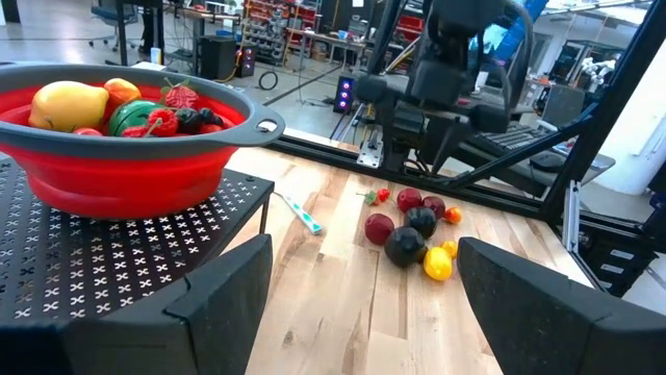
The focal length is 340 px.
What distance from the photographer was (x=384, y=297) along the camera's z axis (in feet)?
1.185

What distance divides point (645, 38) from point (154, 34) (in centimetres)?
366.6

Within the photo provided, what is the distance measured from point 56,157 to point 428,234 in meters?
0.416

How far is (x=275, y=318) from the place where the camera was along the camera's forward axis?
0.314m

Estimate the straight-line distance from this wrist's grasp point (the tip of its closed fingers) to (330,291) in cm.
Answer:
25.9

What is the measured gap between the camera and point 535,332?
72mm

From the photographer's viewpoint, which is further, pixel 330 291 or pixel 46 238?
pixel 330 291

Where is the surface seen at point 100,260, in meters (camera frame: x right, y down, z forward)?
(-0.145, 0.043, 0.206)

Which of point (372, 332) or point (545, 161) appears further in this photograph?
point (545, 161)

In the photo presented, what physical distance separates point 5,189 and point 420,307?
37.4 cm

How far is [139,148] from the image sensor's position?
7.21 inches

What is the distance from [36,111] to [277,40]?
380.3 cm

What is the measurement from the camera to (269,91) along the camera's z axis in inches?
121.94

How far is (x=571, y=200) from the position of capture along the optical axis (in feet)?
2.006

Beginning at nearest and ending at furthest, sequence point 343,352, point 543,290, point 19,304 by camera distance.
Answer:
point 543,290 → point 19,304 → point 343,352

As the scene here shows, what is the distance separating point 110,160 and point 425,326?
0.307 meters

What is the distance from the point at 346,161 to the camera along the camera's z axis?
23.57 inches

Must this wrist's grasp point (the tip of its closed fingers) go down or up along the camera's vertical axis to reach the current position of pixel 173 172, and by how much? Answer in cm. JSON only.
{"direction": "up", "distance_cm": 3.1}

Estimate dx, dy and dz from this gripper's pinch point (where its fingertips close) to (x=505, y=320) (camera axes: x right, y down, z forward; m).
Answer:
(0.031, 0.013, -0.028)

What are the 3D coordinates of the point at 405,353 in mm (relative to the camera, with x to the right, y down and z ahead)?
(64, 151, 310)

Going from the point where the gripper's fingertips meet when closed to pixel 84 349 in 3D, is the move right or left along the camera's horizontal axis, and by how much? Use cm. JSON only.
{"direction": "left", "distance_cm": 3.8}

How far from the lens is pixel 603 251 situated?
686mm

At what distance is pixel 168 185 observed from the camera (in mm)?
228

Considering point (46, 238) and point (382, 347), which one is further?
point (382, 347)

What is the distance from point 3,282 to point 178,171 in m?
0.107

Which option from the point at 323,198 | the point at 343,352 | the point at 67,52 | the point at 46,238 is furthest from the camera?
the point at 67,52

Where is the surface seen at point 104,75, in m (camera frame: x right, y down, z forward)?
(-0.207, -0.103, 0.298)
